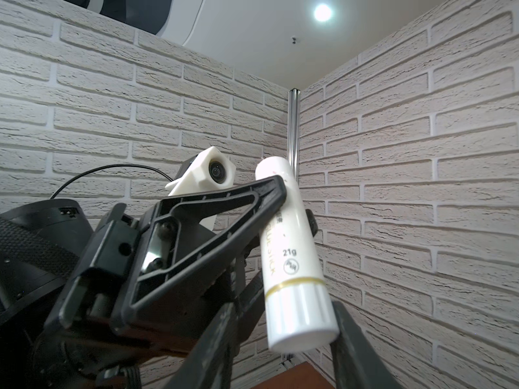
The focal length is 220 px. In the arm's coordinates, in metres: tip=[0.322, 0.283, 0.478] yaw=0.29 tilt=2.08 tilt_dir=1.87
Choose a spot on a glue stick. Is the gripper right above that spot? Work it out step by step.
Glue stick: pixel (293, 262)
Spot straight below the gripper: (285, 315)
Gap right in the picture: about 0.003 m
Gap up in the picture: about -0.011 m (measured in the arm's xy plane; from this camera angle, the point appears above the landing spot)
Picture right, in the arm's axes = (cos(yaw), sin(yaw)) = (cos(0.29), sin(0.29)) = (0.958, 0.286)
Picture up, in the arm's axes = (-sin(yaw), cos(yaw)) = (-0.286, 0.958)
Move = gap right * picture right + gap up * picture up = 0.003 * (0.958, 0.286) + (-0.011) * (-0.286, 0.958) = (0.006, -0.010) m
Target = tip + move = (0.322, 0.283) + (0.006, -0.010) = (0.328, 0.273) m
Distance to move = sqrt(0.006^2 + (-0.010)^2) = 0.012 m
Lined up (within 0.02 m)? 0.012 < 0.02, so yes
